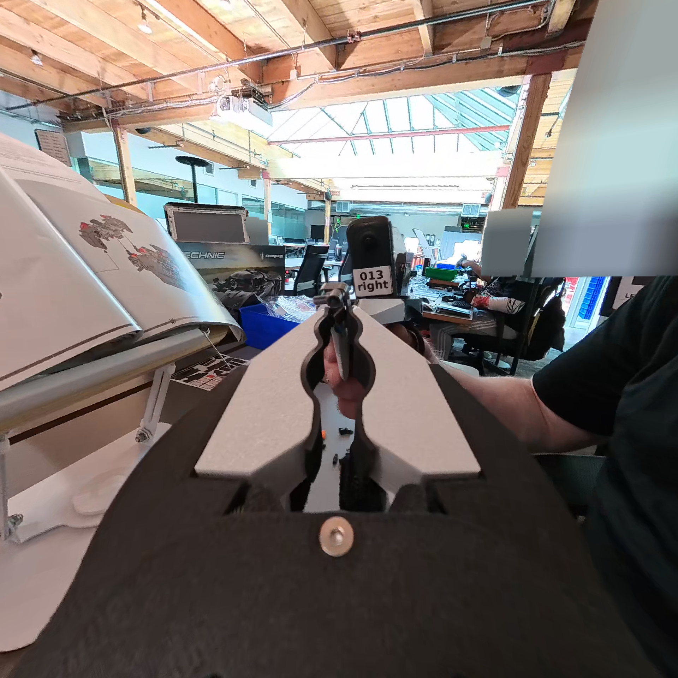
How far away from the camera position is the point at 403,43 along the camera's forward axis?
3.516 meters

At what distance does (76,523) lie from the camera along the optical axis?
275 mm

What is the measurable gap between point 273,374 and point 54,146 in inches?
190.51

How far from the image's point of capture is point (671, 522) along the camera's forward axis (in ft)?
0.662

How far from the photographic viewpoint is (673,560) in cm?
19.2

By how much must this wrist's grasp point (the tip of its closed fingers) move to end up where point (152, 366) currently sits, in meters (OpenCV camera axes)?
(-0.185, 0.043, 0.131)

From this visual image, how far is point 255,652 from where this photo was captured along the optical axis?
0.124 feet

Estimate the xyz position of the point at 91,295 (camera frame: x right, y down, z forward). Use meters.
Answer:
(-0.197, -0.035, 0.226)

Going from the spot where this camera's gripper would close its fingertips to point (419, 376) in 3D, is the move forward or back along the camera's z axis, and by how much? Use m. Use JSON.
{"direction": "back", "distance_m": 0.062}

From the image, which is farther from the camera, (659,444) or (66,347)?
(659,444)

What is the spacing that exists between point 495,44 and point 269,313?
448.3cm

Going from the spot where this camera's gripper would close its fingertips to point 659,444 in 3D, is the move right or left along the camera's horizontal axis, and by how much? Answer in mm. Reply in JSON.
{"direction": "right", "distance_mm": 249}

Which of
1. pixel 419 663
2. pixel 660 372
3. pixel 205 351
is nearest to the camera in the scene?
pixel 419 663

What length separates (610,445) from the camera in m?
0.275

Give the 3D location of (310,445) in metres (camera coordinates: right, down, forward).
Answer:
(-0.007, 0.026, 0.070)

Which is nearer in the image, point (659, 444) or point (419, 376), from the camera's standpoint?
point (419, 376)

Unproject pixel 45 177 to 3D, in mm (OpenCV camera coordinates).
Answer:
(-316, -175, 307)

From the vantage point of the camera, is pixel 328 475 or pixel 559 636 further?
pixel 328 475

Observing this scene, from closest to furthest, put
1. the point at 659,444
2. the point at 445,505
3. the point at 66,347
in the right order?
the point at 445,505, the point at 66,347, the point at 659,444

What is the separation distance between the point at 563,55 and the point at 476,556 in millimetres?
4819

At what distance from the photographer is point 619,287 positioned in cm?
76.5

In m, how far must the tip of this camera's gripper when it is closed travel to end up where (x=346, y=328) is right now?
0.011

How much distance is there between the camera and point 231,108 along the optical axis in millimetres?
3841

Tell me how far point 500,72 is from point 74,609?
4.830 meters

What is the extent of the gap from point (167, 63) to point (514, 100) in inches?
195.48

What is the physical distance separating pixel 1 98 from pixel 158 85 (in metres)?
2.789

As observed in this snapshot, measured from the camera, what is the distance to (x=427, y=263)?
10.130 ft
